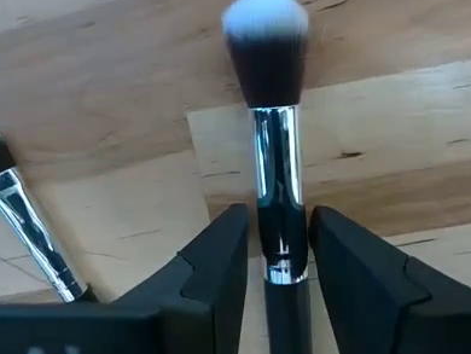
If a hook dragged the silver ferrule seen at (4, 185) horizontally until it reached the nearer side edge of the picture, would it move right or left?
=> left
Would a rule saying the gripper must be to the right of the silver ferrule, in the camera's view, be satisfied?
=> yes
